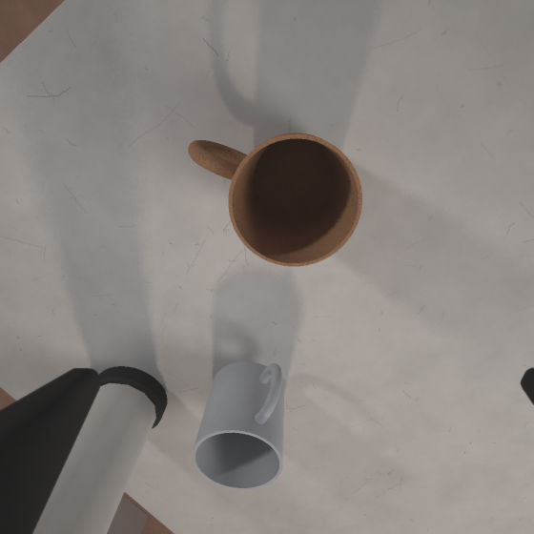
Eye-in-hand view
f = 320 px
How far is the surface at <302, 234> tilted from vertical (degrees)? 3°.
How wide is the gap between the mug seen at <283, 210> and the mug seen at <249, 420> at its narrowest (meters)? 0.13m.
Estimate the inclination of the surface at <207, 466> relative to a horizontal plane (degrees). 90°.
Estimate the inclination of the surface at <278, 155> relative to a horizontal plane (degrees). 0°.
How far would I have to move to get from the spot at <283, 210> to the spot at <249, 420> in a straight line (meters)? 0.19m.
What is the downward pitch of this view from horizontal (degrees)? 65°.
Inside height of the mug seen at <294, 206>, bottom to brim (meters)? 0.09m.
